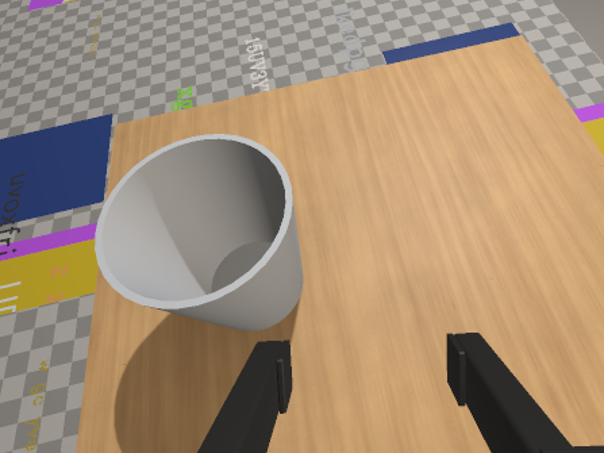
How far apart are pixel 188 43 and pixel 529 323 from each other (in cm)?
36.6

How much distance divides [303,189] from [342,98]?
0.294ft

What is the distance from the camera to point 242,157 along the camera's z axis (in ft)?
0.641

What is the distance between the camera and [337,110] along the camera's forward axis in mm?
304

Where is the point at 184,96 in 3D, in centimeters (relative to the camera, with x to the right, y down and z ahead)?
(-9.7, -11.0, 34.7)

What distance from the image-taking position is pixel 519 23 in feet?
1.038

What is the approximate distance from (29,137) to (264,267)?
0.304 m

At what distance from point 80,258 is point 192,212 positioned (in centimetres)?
11.3

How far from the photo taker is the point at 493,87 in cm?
28.6

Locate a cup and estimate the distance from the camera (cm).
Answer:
[204, 233], 23.6 cm

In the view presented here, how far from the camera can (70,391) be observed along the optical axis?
0.796 ft

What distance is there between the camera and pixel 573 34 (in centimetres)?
29.9

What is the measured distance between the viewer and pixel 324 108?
0.307m

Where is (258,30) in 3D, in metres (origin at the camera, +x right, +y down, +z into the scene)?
(-0.038, -0.183, 0.373)

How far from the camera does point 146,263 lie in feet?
0.647
